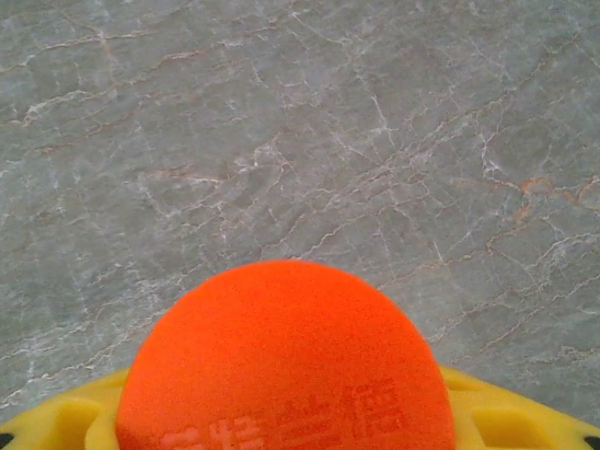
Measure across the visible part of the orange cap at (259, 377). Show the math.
True size ≈ 4.7 cm
Endpoints: (127, 377), (440, 377)
Size in pixels = 440 - 127 = 313 px
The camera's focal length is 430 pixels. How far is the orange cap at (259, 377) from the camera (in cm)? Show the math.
Distance = focal length × true size / size in pixels = 430 × 4.7 / 313 = 6.5 cm
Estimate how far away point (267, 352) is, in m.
0.064
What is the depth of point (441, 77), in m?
0.247
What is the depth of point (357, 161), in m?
0.233
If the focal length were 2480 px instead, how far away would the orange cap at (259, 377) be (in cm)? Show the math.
Distance = focal length × true size / size in pixels = 2480 × 4.7 / 313 = 37.2 cm
